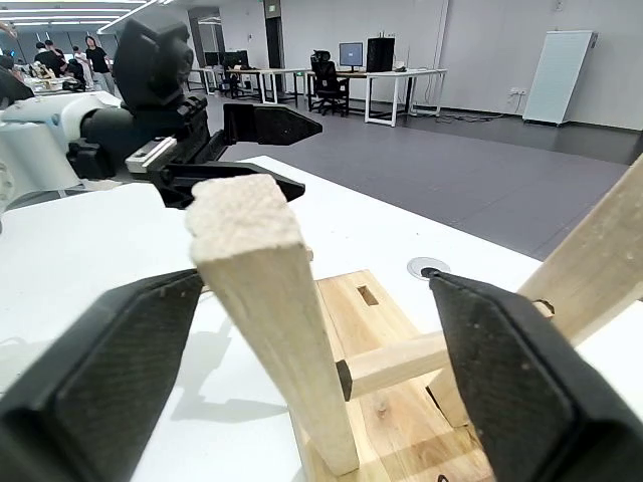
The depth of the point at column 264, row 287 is 65 millimeters.
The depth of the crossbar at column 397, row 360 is 164 millimeters.
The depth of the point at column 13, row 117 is 205 millimeters.
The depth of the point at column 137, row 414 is 65 millimeters.
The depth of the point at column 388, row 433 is 224 millimeters.
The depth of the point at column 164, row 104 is 189 millimeters.
